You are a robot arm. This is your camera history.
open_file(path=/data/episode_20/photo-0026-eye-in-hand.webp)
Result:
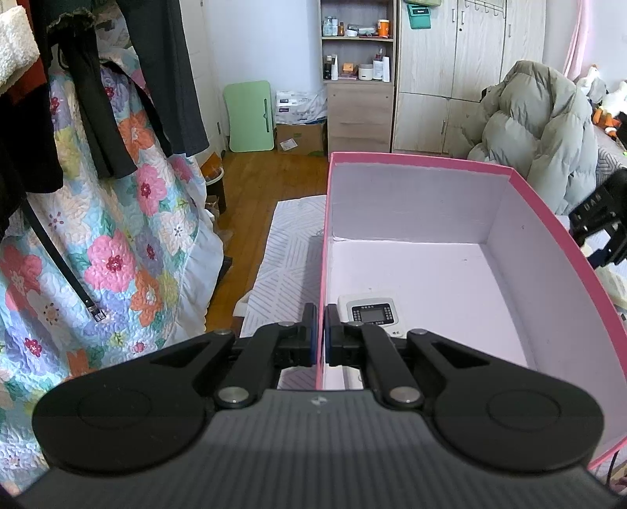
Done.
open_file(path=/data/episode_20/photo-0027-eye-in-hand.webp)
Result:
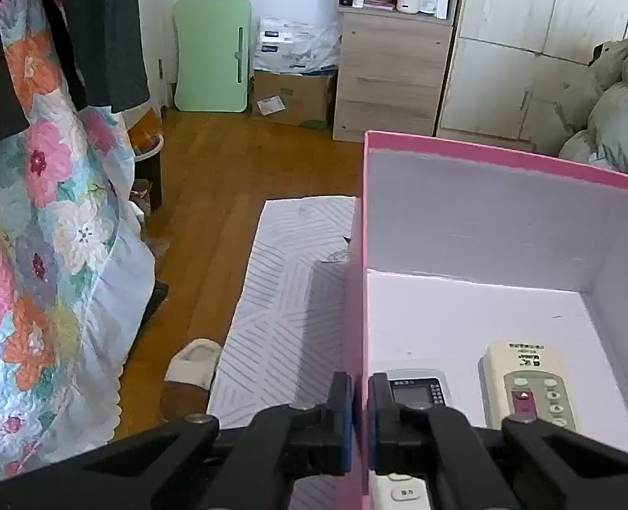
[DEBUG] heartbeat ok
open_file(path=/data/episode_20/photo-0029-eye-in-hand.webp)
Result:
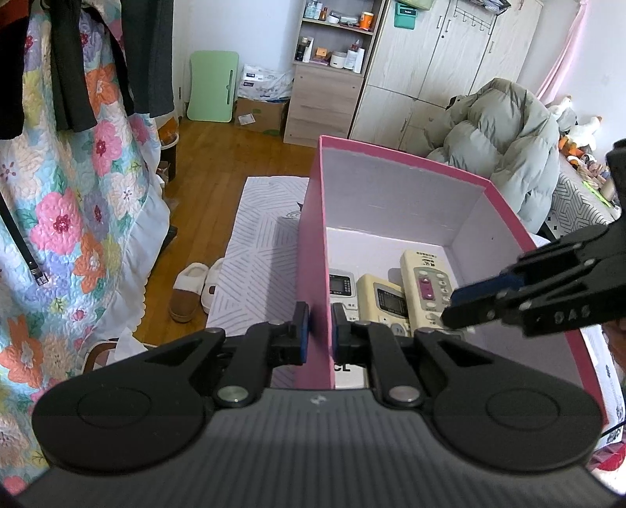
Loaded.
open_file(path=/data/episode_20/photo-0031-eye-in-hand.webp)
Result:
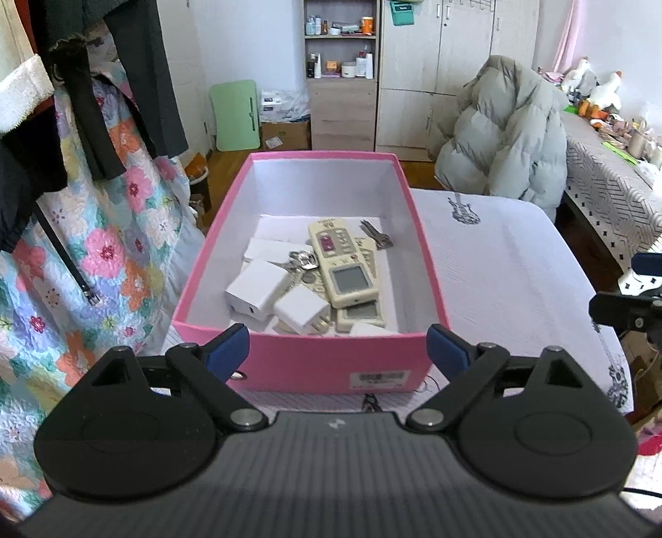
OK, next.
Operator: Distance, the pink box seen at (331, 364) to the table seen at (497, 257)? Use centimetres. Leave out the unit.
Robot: 32.4
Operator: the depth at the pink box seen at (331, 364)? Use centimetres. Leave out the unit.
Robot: 23.0
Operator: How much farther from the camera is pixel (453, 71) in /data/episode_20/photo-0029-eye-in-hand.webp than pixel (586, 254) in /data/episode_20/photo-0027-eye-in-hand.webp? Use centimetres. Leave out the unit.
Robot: 130.3
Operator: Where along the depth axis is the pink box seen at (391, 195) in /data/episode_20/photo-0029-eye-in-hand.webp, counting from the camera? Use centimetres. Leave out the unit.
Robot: 31.0
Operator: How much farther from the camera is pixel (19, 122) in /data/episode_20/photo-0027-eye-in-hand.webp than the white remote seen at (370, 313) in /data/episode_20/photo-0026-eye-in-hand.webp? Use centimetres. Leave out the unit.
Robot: 42.1
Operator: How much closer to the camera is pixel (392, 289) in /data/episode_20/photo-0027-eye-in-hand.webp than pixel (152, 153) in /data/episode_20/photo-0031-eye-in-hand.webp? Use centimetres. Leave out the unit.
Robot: 64.1
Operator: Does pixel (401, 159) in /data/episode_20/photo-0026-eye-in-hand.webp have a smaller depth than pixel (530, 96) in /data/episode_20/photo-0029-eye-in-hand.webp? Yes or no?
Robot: Yes.
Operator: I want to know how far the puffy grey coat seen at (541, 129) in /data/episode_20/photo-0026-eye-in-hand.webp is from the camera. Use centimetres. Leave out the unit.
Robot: 72.8
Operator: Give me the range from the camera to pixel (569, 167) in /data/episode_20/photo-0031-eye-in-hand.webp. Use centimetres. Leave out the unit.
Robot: 82.6
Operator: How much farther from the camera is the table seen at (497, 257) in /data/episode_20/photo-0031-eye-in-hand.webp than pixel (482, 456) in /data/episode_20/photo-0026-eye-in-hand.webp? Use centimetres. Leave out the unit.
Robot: 38.5
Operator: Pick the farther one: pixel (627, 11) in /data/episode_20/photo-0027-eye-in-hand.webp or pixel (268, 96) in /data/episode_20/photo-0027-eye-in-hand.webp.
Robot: pixel (268, 96) in /data/episode_20/photo-0027-eye-in-hand.webp
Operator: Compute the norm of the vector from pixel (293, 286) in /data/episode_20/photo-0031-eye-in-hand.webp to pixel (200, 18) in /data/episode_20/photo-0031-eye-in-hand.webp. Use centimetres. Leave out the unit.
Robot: 247.1
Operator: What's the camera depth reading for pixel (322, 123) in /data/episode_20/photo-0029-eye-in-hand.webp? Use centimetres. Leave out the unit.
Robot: 196.3
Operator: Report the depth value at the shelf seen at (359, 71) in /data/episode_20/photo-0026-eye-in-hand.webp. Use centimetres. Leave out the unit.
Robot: 173.7
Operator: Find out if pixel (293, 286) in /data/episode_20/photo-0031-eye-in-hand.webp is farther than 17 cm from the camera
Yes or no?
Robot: Yes.
